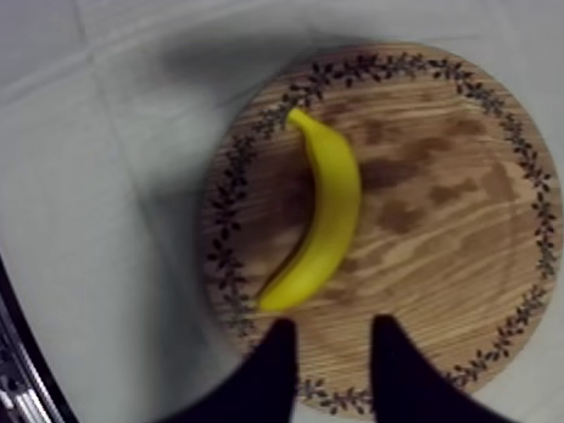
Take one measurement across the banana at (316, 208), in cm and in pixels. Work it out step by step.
Physical size ≈ 12.6 cm
Edge pixels: (301, 302), (329, 128)
Size in pixels = √((329 - 301)² + (302 - 128)²) = 176 px
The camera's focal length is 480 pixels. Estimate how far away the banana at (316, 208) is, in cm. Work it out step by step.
Distance = focal length · physical size / size in pixels = 480 · 12.6 / 176 = 34.4 cm
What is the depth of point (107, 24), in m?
0.31
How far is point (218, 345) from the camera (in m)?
0.35
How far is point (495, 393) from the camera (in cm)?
40.5
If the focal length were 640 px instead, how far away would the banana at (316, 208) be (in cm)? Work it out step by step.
Distance = focal length · physical size / size in pixels = 640 · 12.6 / 176 = 45.8 cm
